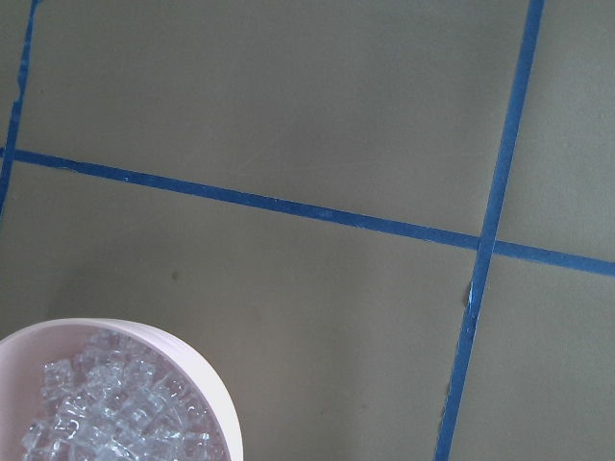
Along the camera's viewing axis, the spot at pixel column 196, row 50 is 0.361 meters out.
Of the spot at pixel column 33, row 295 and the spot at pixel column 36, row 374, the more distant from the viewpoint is the spot at pixel column 33, row 295.
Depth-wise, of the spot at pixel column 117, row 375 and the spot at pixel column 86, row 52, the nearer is the spot at pixel column 117, row 375.
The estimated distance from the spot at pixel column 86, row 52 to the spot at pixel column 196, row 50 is 0.098 meters.
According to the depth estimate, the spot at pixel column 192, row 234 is 0.362 meters from the camera.
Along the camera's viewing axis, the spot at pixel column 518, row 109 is 0.327 meters out.
